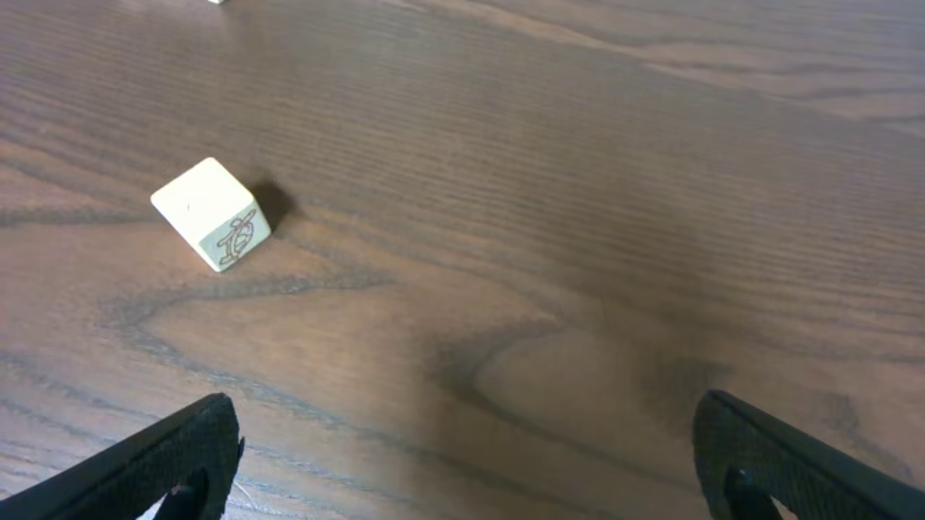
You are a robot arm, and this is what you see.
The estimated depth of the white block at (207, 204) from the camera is 7.3 in.
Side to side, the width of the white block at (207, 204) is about 1.6 in.
